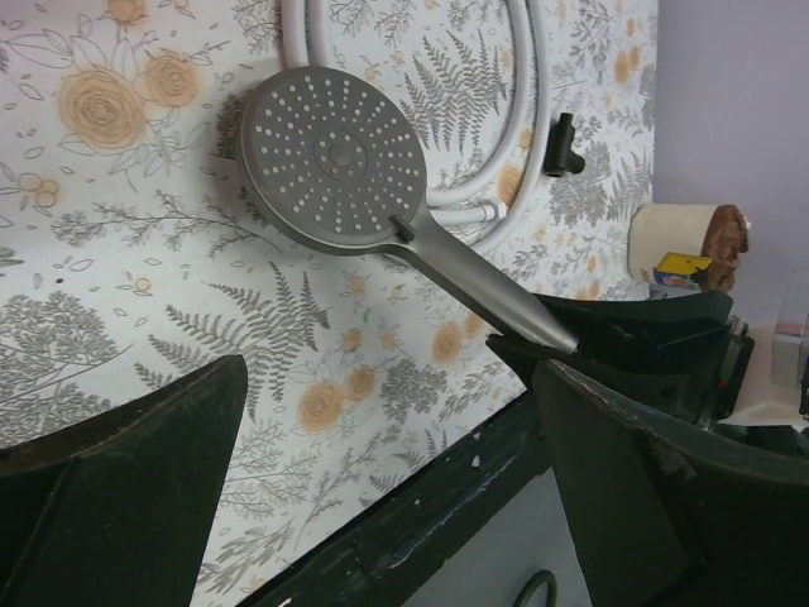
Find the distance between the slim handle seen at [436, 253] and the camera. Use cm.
30.2 cm
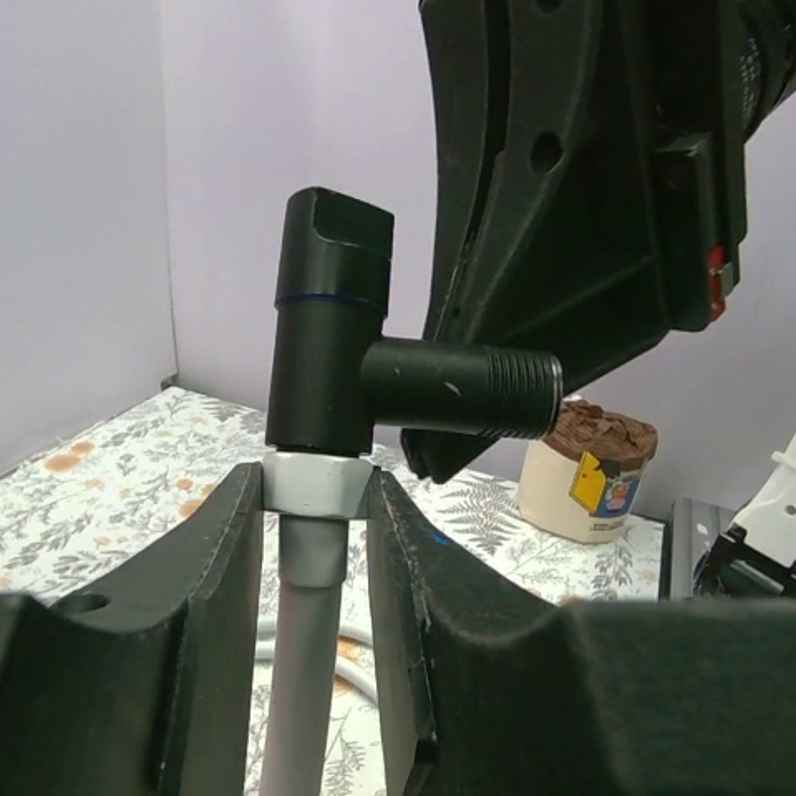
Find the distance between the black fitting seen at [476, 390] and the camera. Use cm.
13.7 cm
